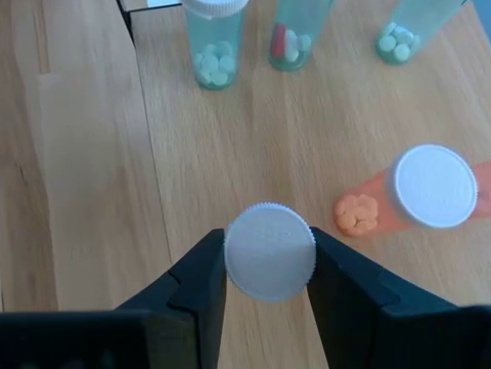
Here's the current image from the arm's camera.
I'm curious how wide the pink bottle @ 435,187 is.
0.022 m

Distance between the white cap @ 268,252 and the pink bottle @ 435,187 please
0.055 m

From where this photo was taken, how far away is the white cap @ 268,252?
0.093 m

